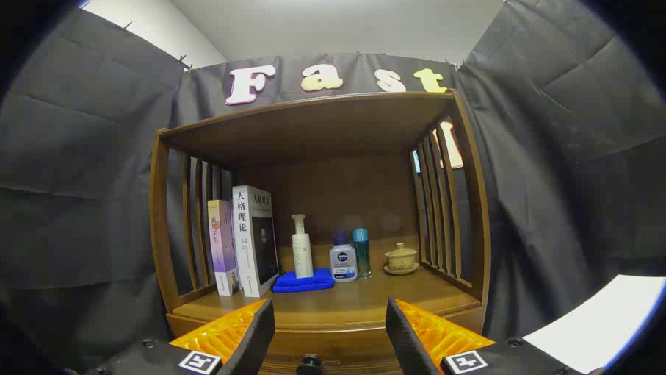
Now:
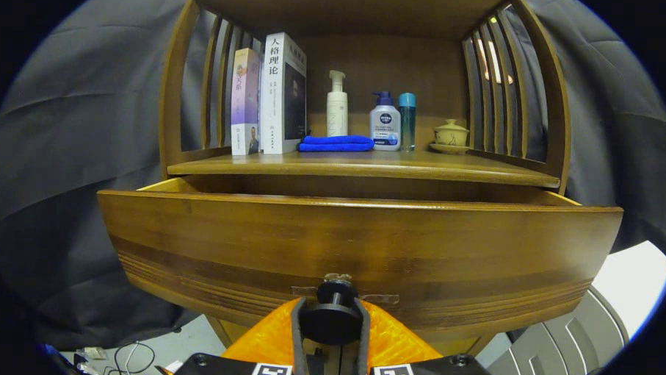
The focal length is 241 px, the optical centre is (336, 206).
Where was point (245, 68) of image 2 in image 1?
[218, 220]
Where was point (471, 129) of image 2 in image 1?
[421, 244]
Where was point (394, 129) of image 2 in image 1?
[351, 264]
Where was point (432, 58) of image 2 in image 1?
[381, 179]
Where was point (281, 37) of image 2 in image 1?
[245, 190]
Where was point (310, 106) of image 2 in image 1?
[279, 240]
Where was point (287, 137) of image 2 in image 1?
[262, 281]
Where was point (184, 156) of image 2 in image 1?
[181, 299]
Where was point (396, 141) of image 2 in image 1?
[353, 274]
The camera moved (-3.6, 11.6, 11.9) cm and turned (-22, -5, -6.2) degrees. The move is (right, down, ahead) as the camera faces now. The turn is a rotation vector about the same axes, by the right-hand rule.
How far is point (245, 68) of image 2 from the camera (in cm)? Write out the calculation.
In image 1: (218, 220)
Lens distortion: too large to triangulate
Depth ≈ 34.5 cm
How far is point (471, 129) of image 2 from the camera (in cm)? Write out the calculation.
In image 1: (421, 244)
Lens distortion: too large to triangulate
Depth ≈ 48.7 cm
